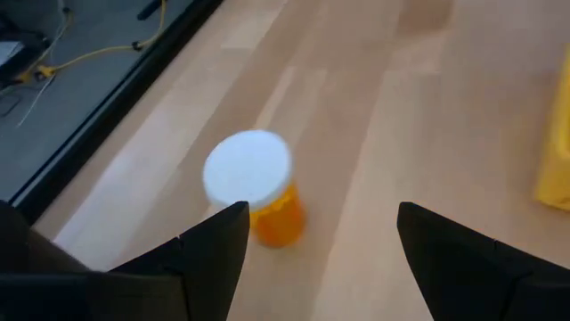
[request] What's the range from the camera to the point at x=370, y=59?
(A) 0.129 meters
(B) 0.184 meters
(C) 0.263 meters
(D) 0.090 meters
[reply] (C) 0.263 meters
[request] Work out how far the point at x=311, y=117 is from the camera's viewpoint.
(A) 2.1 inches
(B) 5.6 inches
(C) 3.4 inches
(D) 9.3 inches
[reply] (D) 9.3 inches
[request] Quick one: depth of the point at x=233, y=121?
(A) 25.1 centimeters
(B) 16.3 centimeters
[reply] (A) 25.1 centimeters
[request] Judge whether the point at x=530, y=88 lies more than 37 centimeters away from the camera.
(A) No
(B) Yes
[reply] (A) No
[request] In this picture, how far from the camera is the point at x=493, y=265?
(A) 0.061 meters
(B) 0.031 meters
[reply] (A) 0.061 meters
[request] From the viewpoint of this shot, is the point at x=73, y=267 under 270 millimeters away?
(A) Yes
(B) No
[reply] (A) Yes
